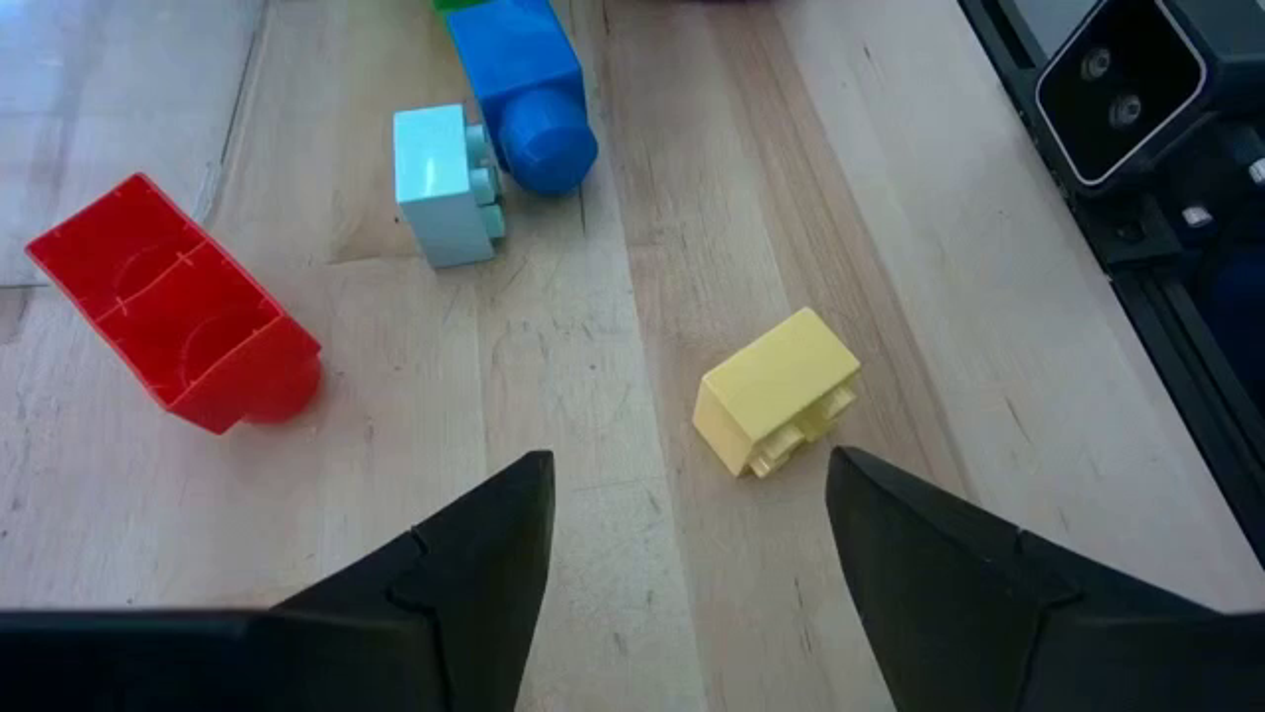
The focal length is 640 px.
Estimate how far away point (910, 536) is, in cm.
7.9
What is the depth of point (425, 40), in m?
0.232
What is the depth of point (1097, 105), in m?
0.182
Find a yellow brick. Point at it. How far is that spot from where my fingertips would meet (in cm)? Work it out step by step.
Where the fingertips would meet: at (697, 474), depth ≈ 11.0 cm
Yellow brick: at (777, 390), depth ≈ 14.1 cm
Ahead = object depth - fingertip depth = 14.1 - 11.0 = 3.1 cm
Right of the fingertips ≈ 2.1 cm
Down from the fingertips ≈ -1.3 cm
Distance = √(ahead² + right² + down²) = √(3.1² + 2.1² + (-1.3)²) = 4.0 cm
